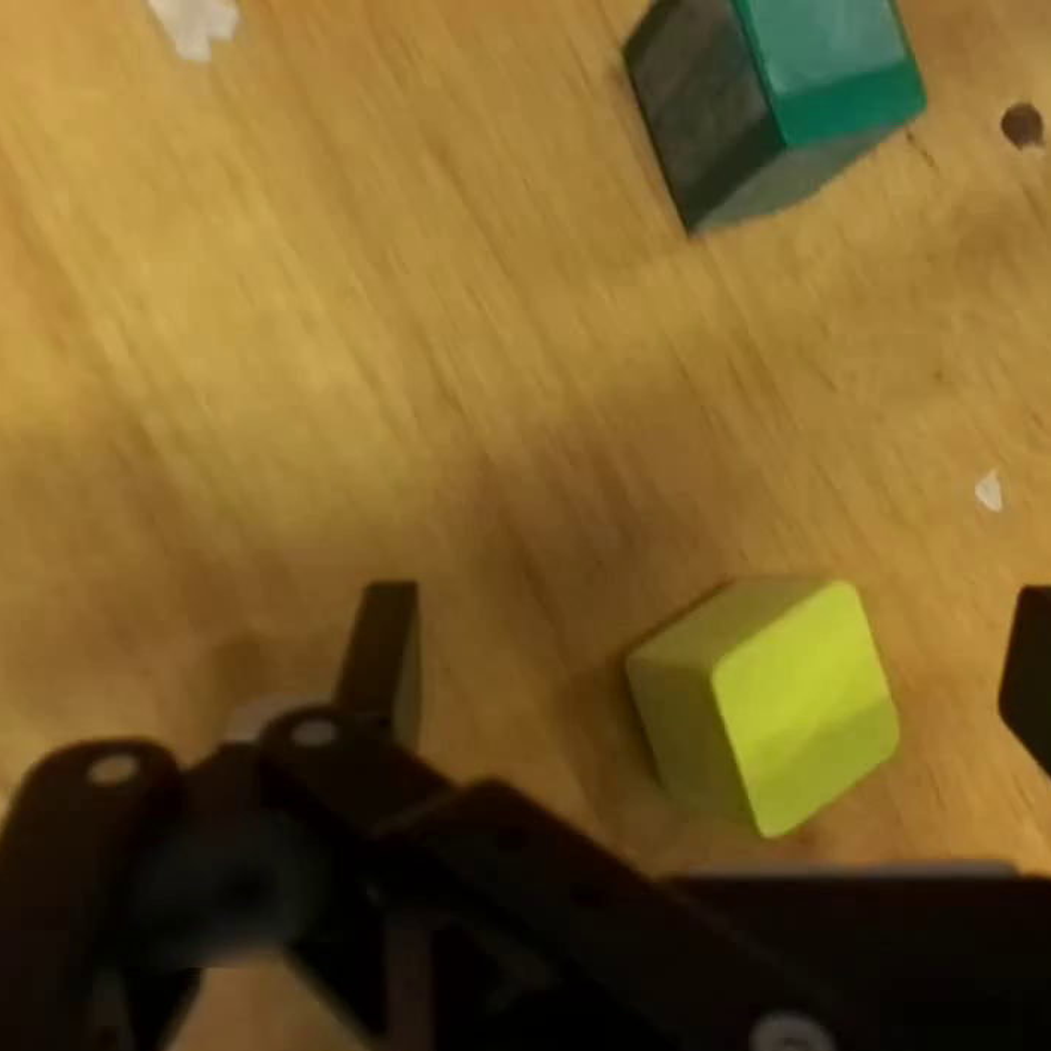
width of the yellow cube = 4 centimetres.
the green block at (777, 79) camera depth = 17 centimetres.
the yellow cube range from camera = 16 centimetres.
